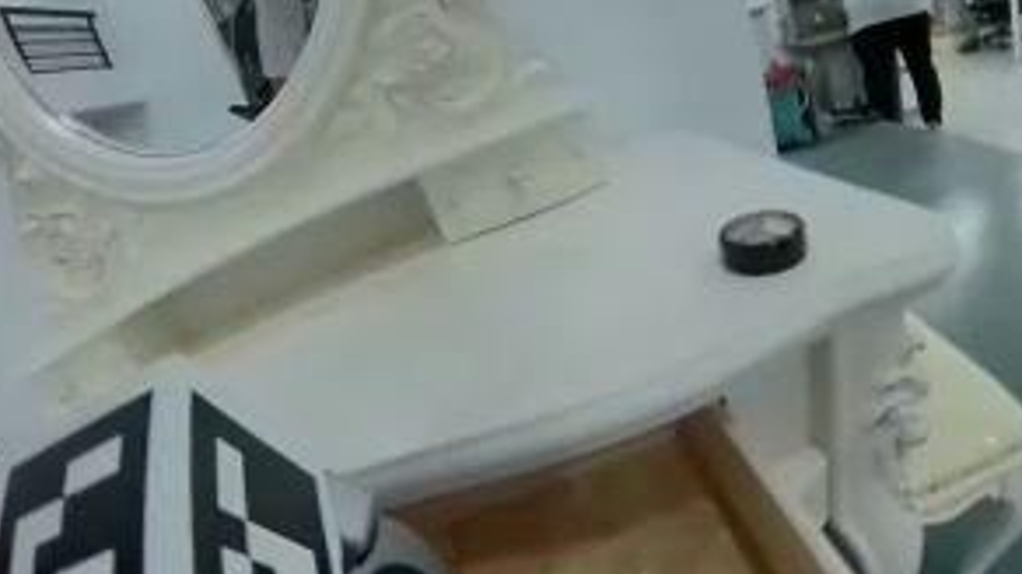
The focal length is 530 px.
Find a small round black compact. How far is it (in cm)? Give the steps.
Position in the image: (764, 246)
Endpoints: (719, 243), (806, 243)
Size in the image = 806 - 719 = 87 px
Actual size ~ 4.8 cm
Depth = focal length * actual size / size in the image = 530 * 4.8 / 87 = 29.2 cm
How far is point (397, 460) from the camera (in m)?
0.249
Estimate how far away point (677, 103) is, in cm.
63.1
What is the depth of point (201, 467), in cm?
9.1
